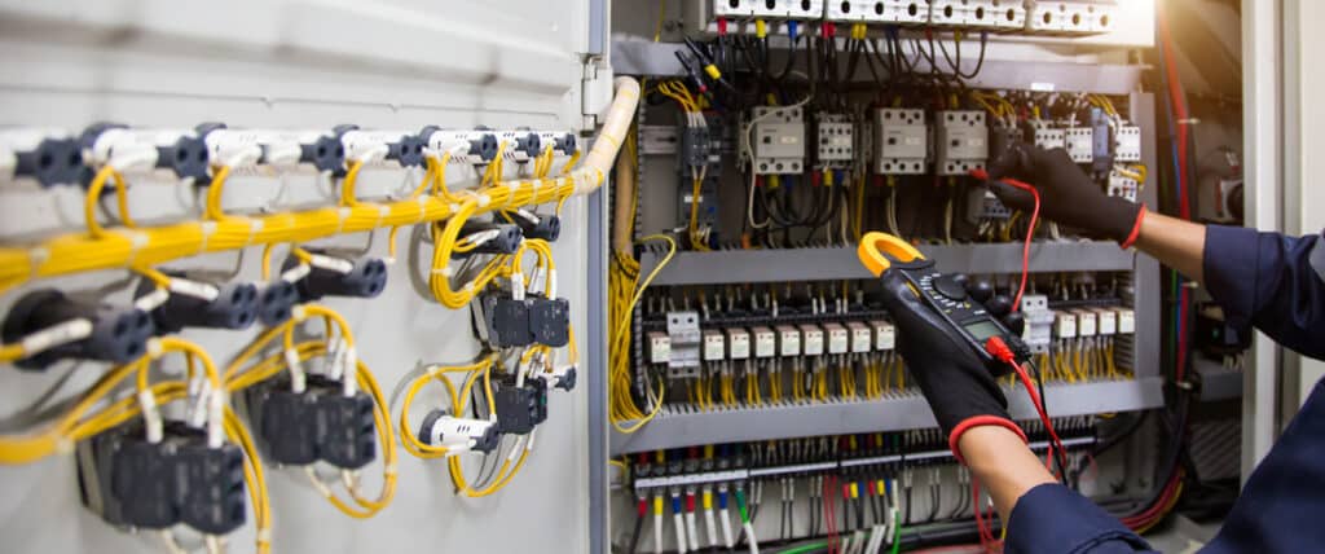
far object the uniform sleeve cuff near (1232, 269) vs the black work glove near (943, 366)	The uniform sleeve cuff
